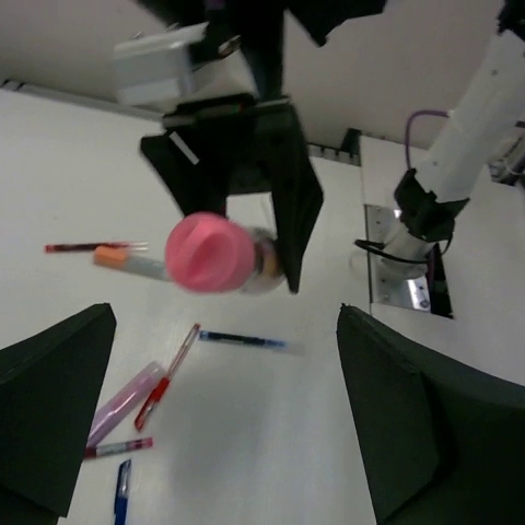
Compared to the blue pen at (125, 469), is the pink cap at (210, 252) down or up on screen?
up
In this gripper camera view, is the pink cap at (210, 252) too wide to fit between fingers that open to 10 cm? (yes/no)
no
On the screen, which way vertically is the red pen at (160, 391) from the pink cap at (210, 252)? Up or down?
down
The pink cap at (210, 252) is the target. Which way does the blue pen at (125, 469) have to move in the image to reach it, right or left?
right
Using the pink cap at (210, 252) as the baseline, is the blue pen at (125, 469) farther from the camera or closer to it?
farther
